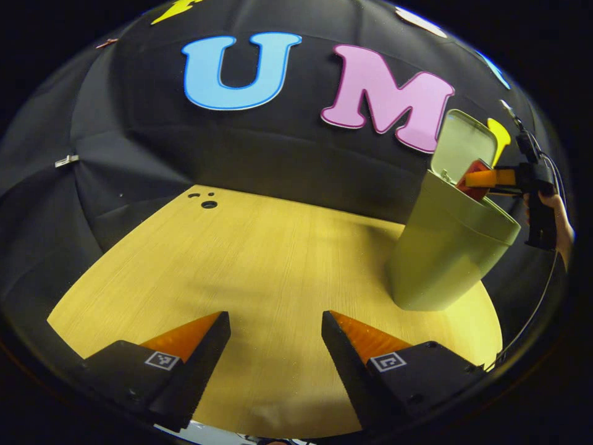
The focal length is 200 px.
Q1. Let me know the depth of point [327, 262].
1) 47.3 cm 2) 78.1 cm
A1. 1

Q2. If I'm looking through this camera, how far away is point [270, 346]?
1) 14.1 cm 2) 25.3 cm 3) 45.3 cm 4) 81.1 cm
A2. 2

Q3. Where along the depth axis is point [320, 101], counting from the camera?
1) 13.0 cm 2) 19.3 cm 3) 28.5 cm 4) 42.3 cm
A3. 4

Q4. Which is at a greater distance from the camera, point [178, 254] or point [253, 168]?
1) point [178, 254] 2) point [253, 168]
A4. 2

